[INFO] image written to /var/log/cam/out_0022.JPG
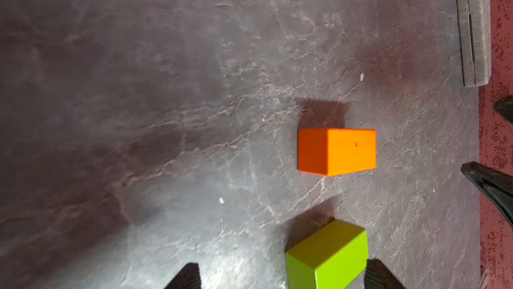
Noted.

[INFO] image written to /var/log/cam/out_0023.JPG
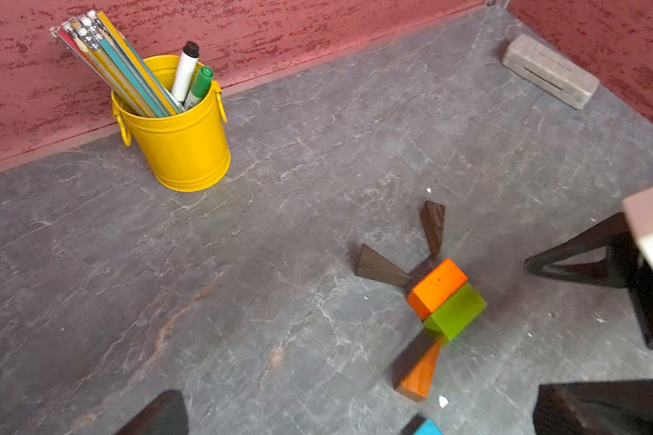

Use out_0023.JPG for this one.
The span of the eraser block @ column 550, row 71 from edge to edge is 0.069 m.
